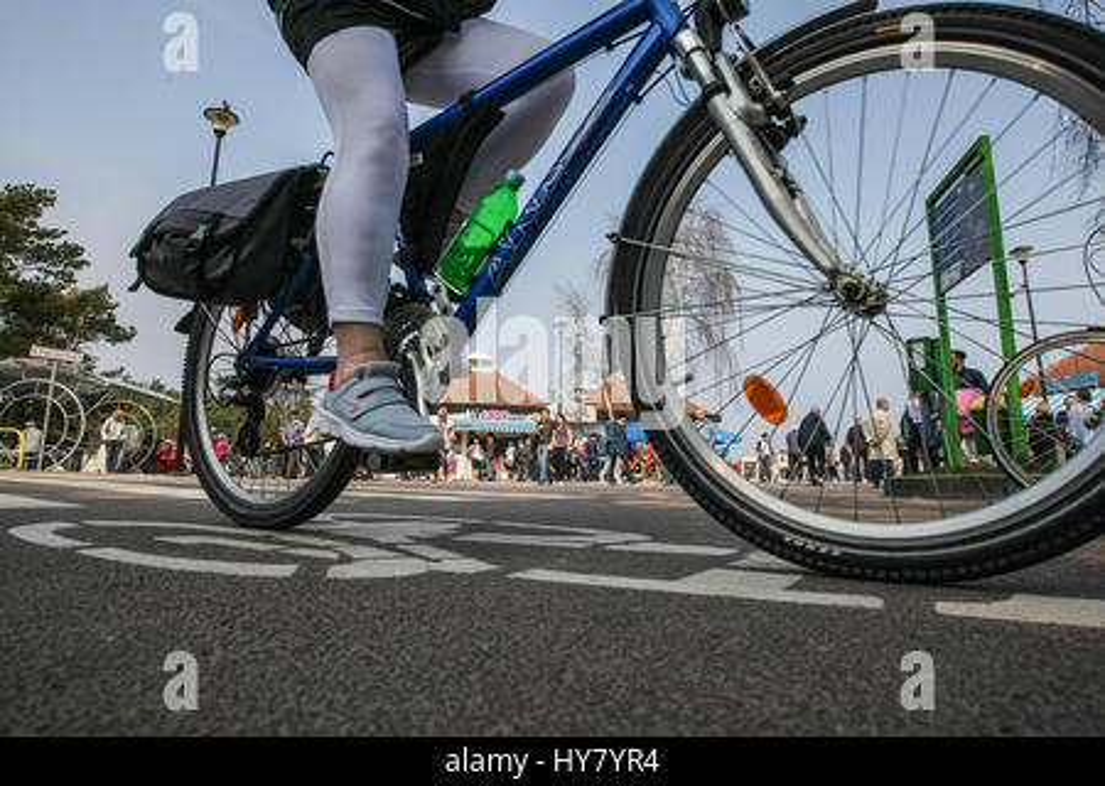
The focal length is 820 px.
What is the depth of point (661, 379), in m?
1.243
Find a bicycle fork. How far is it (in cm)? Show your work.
Pixel: (772, 173)
Endpoints: (681, 33), (865, 315)
Apparent size = sqrt((865 - 681)^2 + (315 - 33)^2) = 337 px
True size ≈ 47.1 cm
Distance = focal length * true size / apparent size = 820 * 47.1 / 337 = 114.6 cm
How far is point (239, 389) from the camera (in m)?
1.792
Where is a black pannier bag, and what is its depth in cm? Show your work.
Pixel: (232, 239)
Endpoints: (136, 283), (317, 197)
Apparent size = sqrt((317 - 136)^2 + (283 - 197)^2) = 200 px
True size ≈ 35.4 cm
Distance = focal length * true size / apparent size = 820 * 35.4 / 200 = 145.1 cm
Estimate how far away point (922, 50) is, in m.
1.040
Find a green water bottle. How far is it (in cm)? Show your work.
Pixel: (480, 234)
Endpoints: (448, 286), (519, 173)
Apparent size = sqrt((519 - 448)^2 + (286 - 173)^2) = 133 px
True size ≈ 23.2 cm
Distance = focal length * true size / apparent size = 820 * 23.2 / 133 = 143.0 cm
